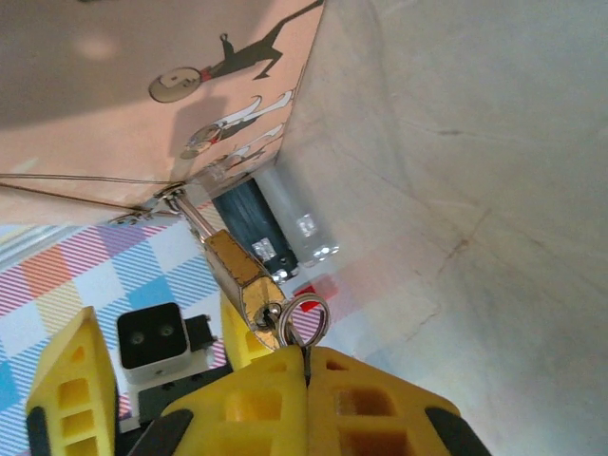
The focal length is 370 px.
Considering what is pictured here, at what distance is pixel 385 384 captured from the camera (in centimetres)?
7.1

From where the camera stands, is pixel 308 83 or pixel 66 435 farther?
pixel 66 435

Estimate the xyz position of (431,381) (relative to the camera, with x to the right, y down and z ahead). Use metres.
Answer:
(0.057, 0.066, 0.160)

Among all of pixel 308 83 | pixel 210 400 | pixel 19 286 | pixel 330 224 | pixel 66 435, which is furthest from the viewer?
pixel 19 286

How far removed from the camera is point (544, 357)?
6.7 cm

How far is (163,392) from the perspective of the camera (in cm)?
20.6

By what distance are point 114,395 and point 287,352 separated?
121mm

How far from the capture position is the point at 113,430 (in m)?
0.153

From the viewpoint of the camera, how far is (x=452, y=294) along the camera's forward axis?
0.299ft

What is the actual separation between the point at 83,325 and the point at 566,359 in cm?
15.5

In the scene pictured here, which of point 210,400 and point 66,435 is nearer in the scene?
point 210,400

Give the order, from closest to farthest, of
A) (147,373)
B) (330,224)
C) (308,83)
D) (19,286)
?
(308,83)
(330,224)
(147,373)
(19,286)

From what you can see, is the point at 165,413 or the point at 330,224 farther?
the point at 330,224

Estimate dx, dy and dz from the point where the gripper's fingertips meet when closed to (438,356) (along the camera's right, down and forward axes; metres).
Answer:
(0.048, 0.010, 0.039)

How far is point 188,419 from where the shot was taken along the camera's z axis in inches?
2.41

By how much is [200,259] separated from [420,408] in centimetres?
75.9

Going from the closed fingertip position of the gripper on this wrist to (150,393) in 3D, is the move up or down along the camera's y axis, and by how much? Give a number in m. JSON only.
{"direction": "down", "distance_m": 0.056}

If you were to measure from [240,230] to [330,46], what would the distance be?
45.7cm

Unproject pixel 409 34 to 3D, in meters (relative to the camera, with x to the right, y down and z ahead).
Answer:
(0.017, -0.029, 0.056)

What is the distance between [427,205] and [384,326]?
131 mm

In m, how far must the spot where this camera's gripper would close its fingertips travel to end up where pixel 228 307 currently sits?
0.087

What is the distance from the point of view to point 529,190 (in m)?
0.050

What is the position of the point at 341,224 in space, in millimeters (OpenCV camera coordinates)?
(19, -2, 166)

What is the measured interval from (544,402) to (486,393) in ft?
0.100

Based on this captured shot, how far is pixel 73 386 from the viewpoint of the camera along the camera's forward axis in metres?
0.145

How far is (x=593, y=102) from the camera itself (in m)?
0.036

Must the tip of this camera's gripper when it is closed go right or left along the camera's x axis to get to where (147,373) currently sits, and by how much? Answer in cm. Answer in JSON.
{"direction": "left", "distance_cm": 9.3}
